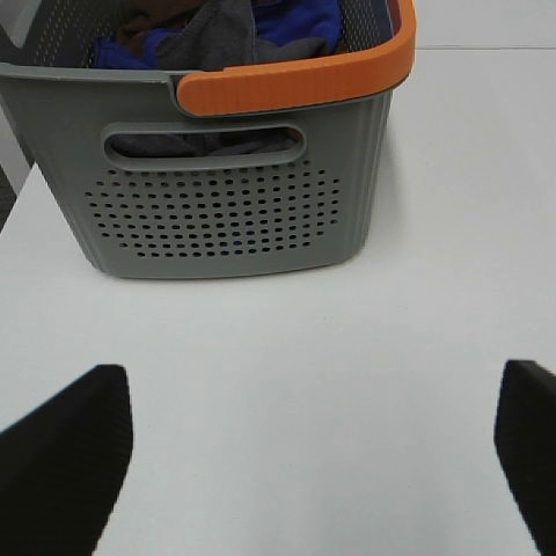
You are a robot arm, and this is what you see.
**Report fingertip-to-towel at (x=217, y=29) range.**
Measured from the fingertips, the towel at (x=217, y=29) is 39.2 cm away.

